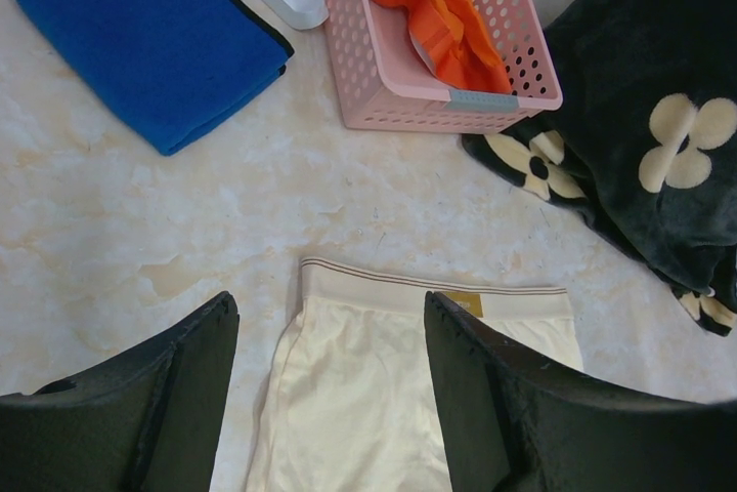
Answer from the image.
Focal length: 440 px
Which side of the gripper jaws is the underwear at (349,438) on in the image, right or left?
right
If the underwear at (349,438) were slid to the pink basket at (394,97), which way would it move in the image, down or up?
up
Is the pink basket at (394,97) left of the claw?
No
